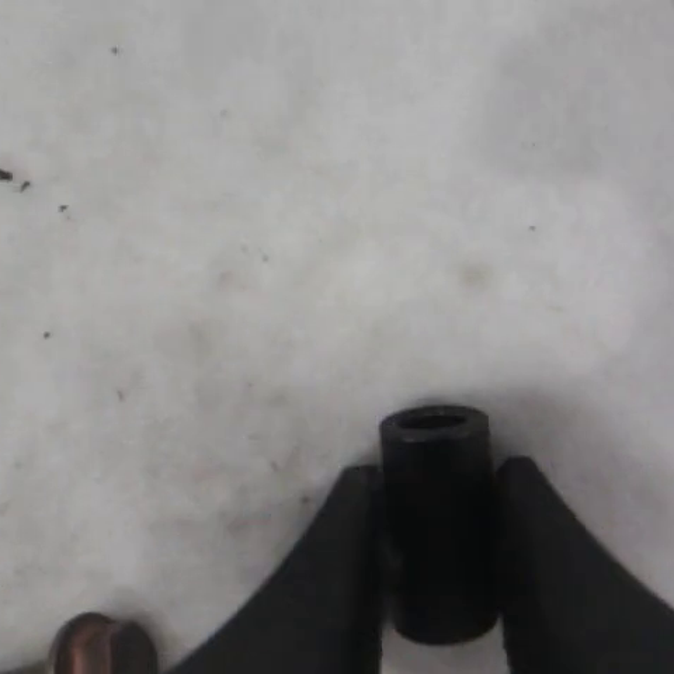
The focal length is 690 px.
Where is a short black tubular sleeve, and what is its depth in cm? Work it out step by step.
Position in the image: (437, 541)
Edge pixels: (434, 406), (446, 643)
Span in pixels = √((446 − 434)² + (643 − 406)²) = 237 px
True span ≈ 3.6 cm
Distance from the camera = focal length × true span / span in pixels = 690 × 3.6 / 237 = 10.5 cm
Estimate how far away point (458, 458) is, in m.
0.10
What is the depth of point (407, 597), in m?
0.11
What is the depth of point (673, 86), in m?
0.11
